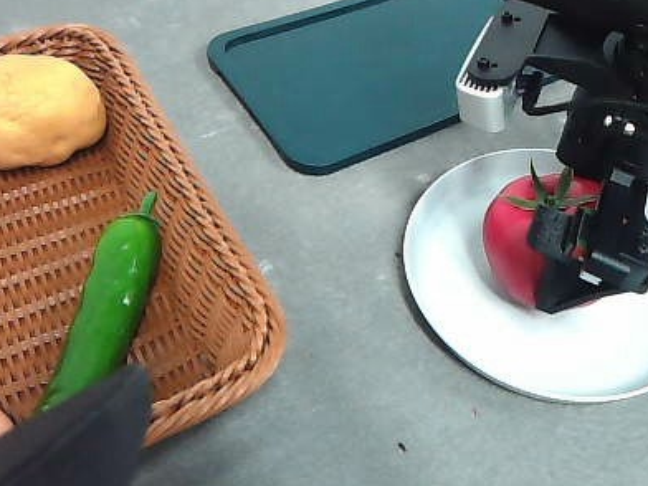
The gripper tips — how far from the green pepper? Roughly is fine.
Around 30 cm to the green pepper.
How distant is the tomato from the gripper fingertips? Roughly is fine.
Roughly 30 cm.
The orange-yellow fruit, left or right of the fingertips, and how much? Roughly is fine.
From here, 23 cm to the left.
How far away along the pointing direction is the orange-yellow fruit from the gripper fingertips? Roughly is fine.
Roughly 31 cm.
